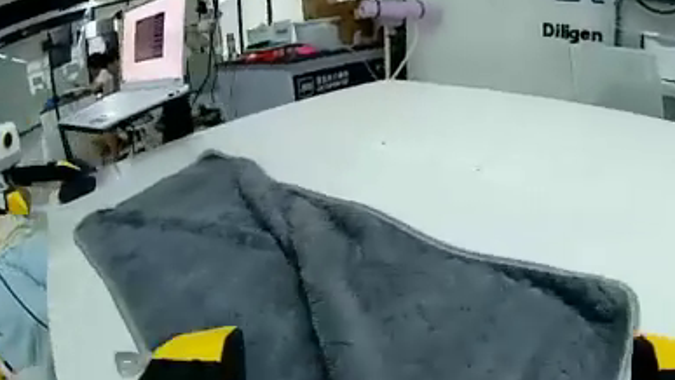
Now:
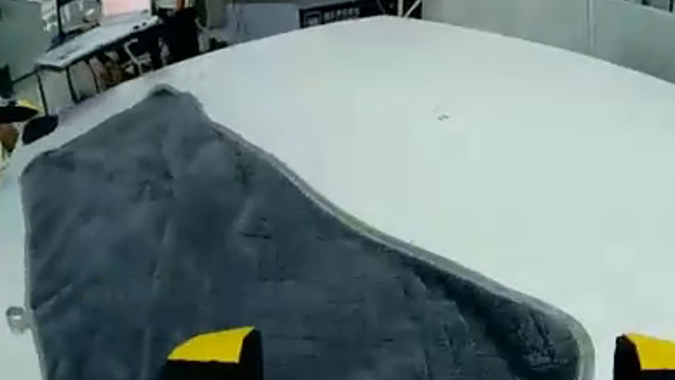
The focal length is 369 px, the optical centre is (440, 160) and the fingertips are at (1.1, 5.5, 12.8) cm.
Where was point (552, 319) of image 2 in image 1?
[609, 283]
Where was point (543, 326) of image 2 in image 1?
[604, 287]
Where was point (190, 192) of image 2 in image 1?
[297, 240]
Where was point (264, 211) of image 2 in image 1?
[375, 249]
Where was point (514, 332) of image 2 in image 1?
[584, 295]
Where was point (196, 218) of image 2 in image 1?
[311, 261]
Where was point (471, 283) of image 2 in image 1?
[548, 272]
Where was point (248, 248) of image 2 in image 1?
[373, 278]
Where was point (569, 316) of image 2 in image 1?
[619, 281]
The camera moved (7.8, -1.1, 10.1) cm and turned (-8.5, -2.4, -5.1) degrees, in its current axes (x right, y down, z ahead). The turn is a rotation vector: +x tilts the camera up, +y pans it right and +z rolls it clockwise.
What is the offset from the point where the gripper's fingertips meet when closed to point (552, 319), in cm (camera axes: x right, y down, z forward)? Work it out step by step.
In image 1: (609, 283)
Lens distortion: too large to triangulate
Depth ≈ 18.4 cm
Right of the camera ≈ 6.2 cm
Down from the camera ≈ 8.9 cm
From the fingertips = (right, down, depth) - fingertips = (6.2, 8.9, 18.4) - (1.1, 5.5, 12.8) = (5.1, 3.4, 5.6) cm
Between the fingers? no
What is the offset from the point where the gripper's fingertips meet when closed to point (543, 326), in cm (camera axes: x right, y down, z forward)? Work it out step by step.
In image 1: (604, 287)
Lens distortion: too large to triangulate
Depth ≈ 18.1 cm
Right of the camera ≈ 5.6 cm
Down from the camera ≈ 9.1 cm
From the fingertips = (right, down, depth) - fingertips = (5.6, 9.1, 18.1) - (1.1, 5.5, 12.8) = (4.5, 3.6, 5.3) cm
Between the fingers? no
